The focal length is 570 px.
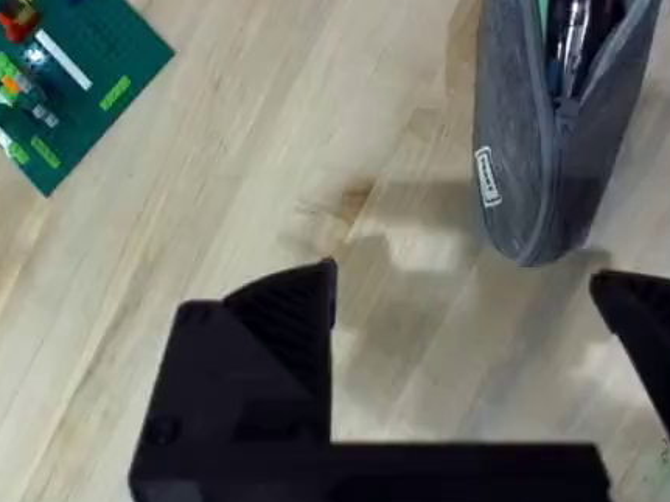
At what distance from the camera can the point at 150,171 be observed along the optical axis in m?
0.454

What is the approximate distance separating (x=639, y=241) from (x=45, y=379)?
47.2 centimetres

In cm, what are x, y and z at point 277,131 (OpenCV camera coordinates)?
(-4.4, -9.2, 43.3)

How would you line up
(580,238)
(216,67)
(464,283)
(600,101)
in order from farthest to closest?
(216,67)
(464,283)
(580,238)
(600,101)

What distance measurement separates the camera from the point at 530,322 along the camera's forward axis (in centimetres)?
39.9

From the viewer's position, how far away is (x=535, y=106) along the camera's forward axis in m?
0.307

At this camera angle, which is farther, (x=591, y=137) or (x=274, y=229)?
(x=274, y=229)

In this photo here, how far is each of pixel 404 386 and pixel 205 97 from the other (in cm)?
26.9

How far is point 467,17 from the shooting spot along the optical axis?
0.405 meters

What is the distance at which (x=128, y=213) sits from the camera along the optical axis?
0.458 m

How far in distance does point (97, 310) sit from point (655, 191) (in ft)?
1.407

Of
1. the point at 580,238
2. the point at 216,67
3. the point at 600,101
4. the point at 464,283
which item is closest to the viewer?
the point at 600,101

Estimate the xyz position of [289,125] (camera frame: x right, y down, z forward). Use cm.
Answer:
(-3.4, -9.6, 43.1)

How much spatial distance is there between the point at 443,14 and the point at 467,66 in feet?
0.135

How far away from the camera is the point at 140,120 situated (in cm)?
45.5

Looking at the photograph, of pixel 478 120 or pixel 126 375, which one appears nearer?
pixel 478 120

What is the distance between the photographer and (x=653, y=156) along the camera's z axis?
38.2 centimetres

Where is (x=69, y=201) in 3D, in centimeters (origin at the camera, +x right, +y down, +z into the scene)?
(-21.9, -4.1, 46.8)

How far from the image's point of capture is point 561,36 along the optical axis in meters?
0.362

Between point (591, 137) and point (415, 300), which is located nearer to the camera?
point (591, 137)

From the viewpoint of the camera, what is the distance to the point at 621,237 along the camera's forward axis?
15.23 inches

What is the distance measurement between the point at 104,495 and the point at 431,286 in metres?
0.316

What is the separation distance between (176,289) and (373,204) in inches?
6.73
